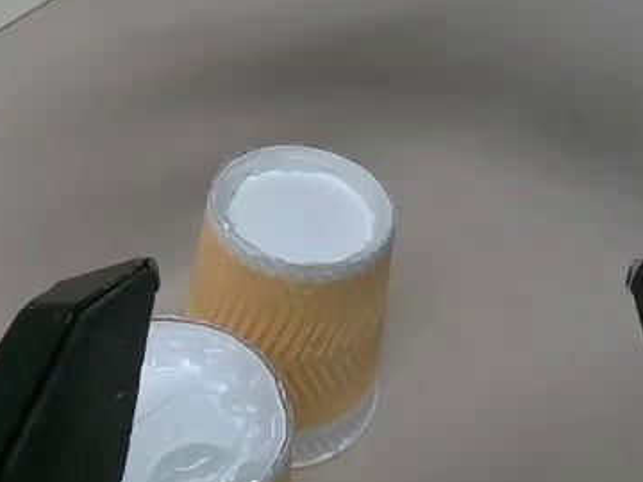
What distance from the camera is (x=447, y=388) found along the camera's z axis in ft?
0.82

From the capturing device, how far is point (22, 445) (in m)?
0.06

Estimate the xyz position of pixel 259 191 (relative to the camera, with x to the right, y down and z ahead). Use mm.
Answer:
(-18, -14, 203)

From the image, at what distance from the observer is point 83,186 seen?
0.30 metres

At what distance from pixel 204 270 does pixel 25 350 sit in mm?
129

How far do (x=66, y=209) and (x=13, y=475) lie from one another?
0.811 ft

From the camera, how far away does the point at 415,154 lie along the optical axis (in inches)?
13.72

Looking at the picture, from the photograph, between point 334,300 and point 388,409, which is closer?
point 334,300

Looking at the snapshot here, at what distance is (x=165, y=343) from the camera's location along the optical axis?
0.514ft

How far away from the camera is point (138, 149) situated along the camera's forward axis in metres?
0.33

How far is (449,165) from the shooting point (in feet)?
1.14

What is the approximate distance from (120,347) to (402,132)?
29.1cm

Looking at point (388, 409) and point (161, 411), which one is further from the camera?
point (388, 409)

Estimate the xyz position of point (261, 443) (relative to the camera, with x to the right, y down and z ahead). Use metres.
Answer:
(-0.012, 0.041, 0.141)

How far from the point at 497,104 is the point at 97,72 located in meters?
0.22

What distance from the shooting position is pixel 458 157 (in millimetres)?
352

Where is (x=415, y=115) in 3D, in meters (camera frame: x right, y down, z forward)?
(0.050, -0.067, 0.374)

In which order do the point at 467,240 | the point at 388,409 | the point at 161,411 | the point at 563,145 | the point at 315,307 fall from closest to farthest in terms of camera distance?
1. the point at 161,411
2. the point at 315,307
3. the point at 388,409
4. the point at 467,240
5. the point at 563,145

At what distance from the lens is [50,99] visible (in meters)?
0.34

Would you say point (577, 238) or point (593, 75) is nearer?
point (577, 238)

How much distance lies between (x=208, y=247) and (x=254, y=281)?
0.72 inches

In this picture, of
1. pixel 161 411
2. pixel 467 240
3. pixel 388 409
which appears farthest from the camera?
pixel 467 240
